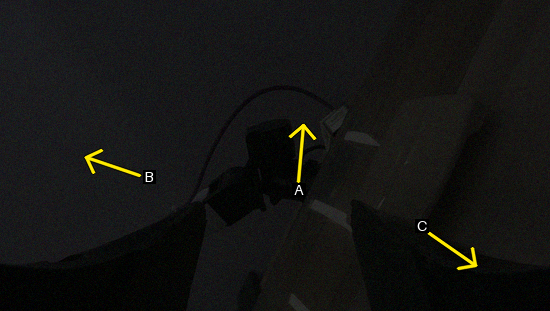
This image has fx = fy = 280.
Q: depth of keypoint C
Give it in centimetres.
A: 6.2
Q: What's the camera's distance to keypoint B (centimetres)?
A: 76.2
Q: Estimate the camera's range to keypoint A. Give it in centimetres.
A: 89.4
